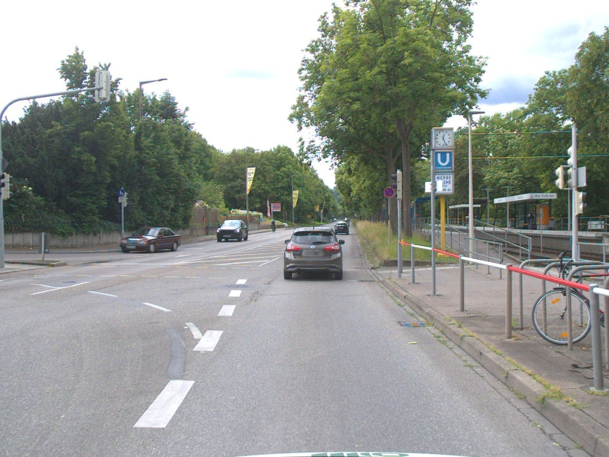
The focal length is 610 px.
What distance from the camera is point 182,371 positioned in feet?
22.0

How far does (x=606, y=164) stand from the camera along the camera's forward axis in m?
49.8

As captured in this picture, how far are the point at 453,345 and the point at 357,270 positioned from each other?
13759 mm

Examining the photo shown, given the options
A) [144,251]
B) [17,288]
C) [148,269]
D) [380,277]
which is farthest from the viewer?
[144,251]

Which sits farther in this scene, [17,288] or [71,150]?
[71,150]

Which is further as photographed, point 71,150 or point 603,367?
point 71,150

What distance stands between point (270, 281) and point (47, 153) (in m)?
19.8

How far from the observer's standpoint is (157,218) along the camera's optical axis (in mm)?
46180

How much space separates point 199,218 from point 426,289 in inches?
1976

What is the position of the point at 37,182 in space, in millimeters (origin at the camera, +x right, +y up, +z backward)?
(-13950, 2276, -32725)

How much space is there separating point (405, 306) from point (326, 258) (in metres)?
5.23

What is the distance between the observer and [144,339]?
28.5ft

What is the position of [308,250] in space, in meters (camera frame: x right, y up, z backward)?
(0.12, -0.60, -17.40)

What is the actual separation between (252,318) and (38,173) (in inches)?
1010

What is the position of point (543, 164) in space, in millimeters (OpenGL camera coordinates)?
(19676, 4987, -49854)

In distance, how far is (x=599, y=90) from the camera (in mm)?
36060

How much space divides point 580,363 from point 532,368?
0.52 metres

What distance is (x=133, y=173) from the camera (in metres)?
39.6

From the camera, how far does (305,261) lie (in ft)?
56.7

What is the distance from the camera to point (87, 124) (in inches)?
1444

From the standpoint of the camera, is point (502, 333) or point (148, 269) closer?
point (502, 333)

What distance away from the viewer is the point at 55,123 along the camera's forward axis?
115 ft

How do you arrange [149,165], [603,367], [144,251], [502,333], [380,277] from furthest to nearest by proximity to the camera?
[149,165] > [144,251] > [380,277] > [502,333] > [603,367]
